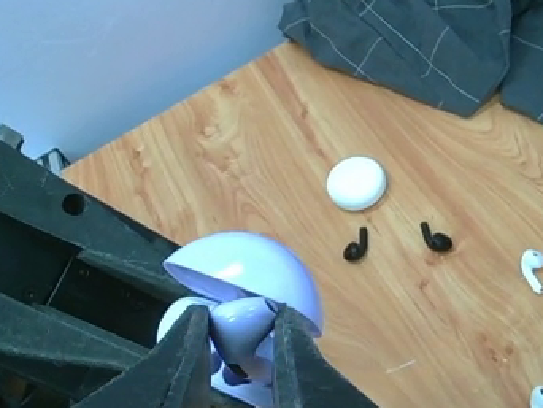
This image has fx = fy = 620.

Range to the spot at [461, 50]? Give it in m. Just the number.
0.535
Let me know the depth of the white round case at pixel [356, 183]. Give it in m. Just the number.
0.514
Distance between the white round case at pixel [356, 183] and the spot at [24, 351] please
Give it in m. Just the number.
0.363
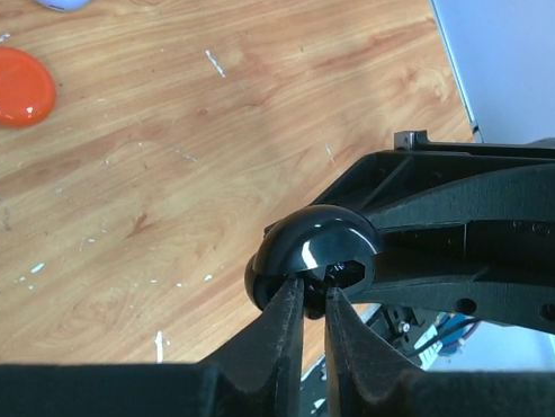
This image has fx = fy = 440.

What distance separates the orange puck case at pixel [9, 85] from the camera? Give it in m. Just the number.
0.289
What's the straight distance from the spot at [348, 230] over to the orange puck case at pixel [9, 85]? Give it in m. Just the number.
0.251
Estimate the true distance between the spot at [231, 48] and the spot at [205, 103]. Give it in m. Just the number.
0.062
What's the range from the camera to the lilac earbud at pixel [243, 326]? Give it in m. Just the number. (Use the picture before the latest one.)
0.137
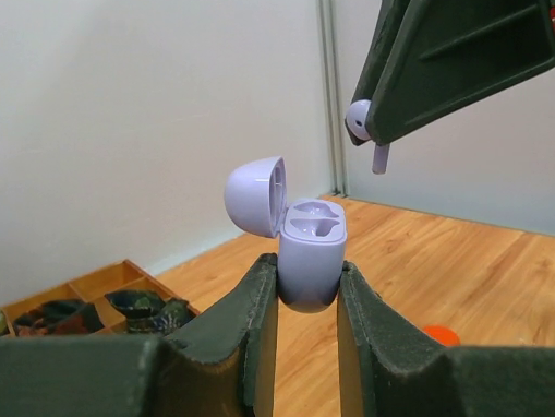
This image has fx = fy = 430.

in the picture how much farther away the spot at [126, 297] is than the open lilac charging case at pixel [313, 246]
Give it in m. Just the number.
0.373
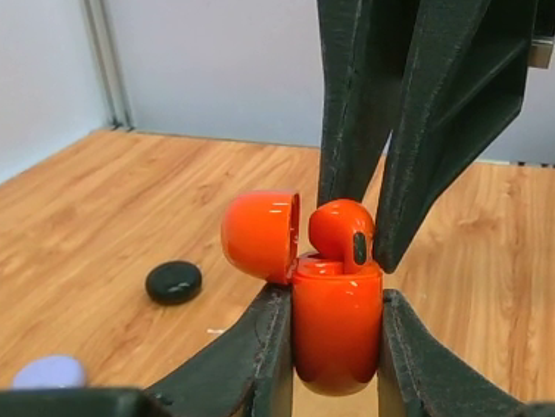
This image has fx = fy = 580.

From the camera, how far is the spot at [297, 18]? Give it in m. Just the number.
0.815
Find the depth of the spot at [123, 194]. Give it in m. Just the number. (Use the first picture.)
0.629
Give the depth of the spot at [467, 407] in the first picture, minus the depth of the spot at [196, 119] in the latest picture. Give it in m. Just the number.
-0.566
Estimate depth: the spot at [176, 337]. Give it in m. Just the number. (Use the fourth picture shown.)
0.469
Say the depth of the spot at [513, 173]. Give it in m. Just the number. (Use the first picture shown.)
0.490
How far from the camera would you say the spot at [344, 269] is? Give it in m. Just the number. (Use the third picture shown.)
0.126
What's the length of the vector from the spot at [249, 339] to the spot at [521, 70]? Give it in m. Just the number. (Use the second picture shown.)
0.721
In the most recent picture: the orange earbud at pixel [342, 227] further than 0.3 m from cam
no
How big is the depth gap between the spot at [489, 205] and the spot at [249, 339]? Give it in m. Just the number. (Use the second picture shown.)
0.073
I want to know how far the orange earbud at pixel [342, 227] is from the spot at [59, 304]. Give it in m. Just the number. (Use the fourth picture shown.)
0.460
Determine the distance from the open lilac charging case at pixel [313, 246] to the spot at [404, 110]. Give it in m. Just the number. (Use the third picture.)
0.075
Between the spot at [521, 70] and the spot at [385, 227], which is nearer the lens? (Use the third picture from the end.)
spot at [385, 227]
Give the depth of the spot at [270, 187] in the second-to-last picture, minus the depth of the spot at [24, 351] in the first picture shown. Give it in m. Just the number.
-0.063
